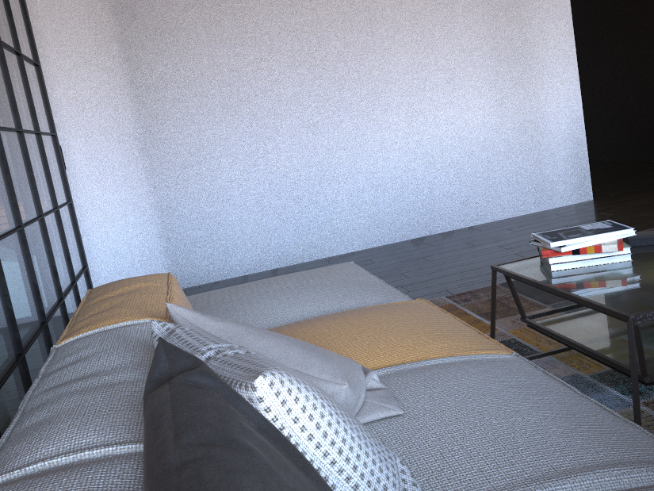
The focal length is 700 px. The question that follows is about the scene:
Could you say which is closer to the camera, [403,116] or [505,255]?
[505,255]

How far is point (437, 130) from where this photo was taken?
5.34 m

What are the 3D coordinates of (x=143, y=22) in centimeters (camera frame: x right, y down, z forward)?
(-126, -153, 479)

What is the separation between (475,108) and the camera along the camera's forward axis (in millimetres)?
5385

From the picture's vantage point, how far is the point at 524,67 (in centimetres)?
542

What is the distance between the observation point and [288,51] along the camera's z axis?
198 inches

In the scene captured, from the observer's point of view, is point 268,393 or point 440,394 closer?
point 268,393

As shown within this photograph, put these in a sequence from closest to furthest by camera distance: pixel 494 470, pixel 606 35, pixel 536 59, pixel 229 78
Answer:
pixel 494 470 < pixel 229 78 < pixel 536 59 < pixel 606 35

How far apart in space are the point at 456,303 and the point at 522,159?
7.93 ft

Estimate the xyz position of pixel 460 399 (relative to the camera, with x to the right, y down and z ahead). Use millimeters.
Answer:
(262, 303, 1392)

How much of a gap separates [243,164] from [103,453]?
427 centimetres

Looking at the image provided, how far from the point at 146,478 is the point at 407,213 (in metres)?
4.77

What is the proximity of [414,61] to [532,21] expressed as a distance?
99cm

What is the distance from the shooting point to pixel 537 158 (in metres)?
5.55

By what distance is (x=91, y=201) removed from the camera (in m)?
4.87

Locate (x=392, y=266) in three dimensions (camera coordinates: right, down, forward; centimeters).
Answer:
(43, 14, 458)

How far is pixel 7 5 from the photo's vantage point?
3266mm

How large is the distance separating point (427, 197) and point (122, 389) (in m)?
4.46

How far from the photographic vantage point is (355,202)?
528cm

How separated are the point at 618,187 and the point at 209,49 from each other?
363cm

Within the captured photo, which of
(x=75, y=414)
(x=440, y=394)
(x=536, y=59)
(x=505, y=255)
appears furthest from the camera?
(x=536, y=59)

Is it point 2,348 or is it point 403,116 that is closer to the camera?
point 2,348

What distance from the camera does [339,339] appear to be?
1914 mm
